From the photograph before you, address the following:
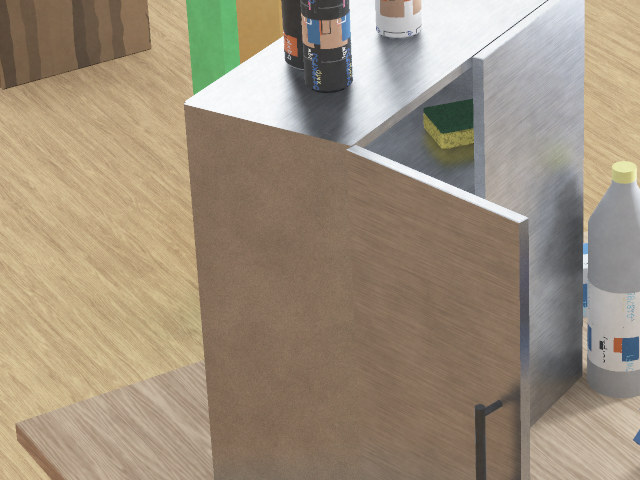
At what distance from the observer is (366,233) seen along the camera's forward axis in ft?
8.55

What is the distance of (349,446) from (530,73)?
19.09 inches

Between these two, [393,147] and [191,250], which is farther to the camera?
[191,250]

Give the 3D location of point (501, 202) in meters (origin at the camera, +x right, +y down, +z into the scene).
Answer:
(0.212, -0.044, 2.882)

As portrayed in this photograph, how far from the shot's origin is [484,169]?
9.272ft

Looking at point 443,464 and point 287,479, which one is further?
point 287,479

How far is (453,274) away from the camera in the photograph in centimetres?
252.6

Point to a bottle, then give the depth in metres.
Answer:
(615, 288), 3.079 metres

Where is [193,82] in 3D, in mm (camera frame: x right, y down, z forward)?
(-249, -310, 4843)

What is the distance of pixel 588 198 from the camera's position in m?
5.40

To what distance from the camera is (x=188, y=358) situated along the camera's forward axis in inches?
192.48

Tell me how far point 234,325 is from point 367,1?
426mm

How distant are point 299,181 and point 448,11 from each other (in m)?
0.35

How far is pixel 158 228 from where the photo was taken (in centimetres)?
536.9

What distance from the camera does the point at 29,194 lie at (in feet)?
18.17

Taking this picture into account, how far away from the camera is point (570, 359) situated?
3.16 metres

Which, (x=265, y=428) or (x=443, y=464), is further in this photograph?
(x=265, y=428)

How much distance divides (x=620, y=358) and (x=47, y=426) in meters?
0.74
